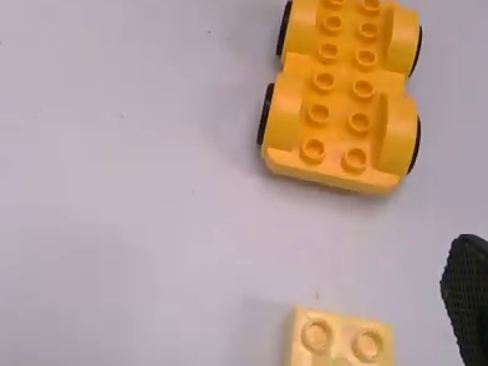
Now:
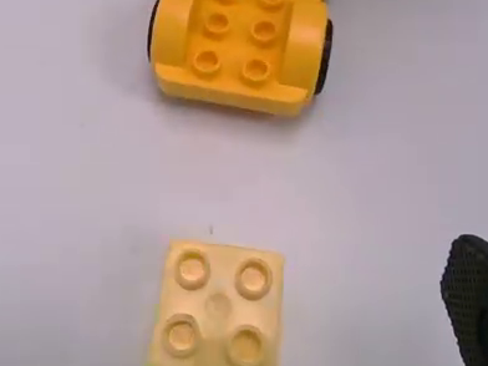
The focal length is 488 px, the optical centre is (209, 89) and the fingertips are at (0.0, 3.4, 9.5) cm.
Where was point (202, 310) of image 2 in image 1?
out of view
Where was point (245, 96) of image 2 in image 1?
[346, 180]
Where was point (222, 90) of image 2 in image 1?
[326, 174]
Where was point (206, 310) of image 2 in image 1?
out of view
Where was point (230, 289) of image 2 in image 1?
[349, 353]
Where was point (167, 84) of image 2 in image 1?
[277, 165]
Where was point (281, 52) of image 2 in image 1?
[379, 143]
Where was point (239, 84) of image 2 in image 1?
[342, 169]
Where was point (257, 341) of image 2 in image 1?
out of view
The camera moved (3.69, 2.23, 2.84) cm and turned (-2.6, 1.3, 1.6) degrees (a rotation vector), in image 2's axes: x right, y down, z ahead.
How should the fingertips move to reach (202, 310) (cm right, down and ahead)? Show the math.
Match in image 1: out of view, so can't triangulate
Depth: about 12.3 cm
Right of the camera = (x - centre x) * depth / focal length = (202 - 209) * 12.3 / 488 = -0.2 cm
Down from the camera = (y - centre y) * depth / focal length = (310 - 89) * 12.3 / 488 = 5.6 cm
From the fingertips = (right, down, depth) - fingertips = (-0.2, 5.6, 12.3) - (0.0, 3.4, 9.5) = (-0.2, 2.2, 2.8) cm
If I closed now, would that point be between the fingertips? no
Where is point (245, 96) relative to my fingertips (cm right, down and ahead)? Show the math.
Match in image 1: (346, 180)
Lens distortion: small
Without the rotation = (346, 180) rotated by (2.6, -1.3, -1.6) degrees = (335, 153)
Shift in x = 335 - 245 = 90 px
Pixels from centre = 335 - 209 = 126 px
Depth = (focal length * move right - pixels from centre * move ahead) / shift = (488 * 3.69 - 126 * 2.84) / 90 = (1800.72 - 357.84) / 90 = 1442.88 / 90 = 16.0 cm
Right of the camera = (x - centre x) * depth / focal length = (245 - 209) * 16.0 / 488 = 1.2 cm
Down from the camera = (y - centre y) * depth / focal length = (96 - 89) * 16.0 / 488 = 0.2 cm
From the fingertips = (right, down, depth) - fingertips = (1.2, 0.2, 16.0) - (0.0, 3.4, 9.5) = (1.2, -3.2, 6.5) cm
If I closed now, would that point be between the fingertips? no
